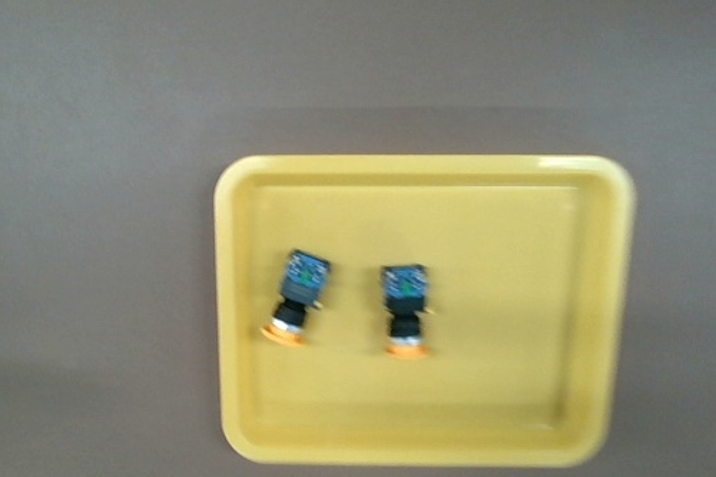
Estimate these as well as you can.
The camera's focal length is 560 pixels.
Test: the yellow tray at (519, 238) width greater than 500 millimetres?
No
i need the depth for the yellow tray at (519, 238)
18.6 inches
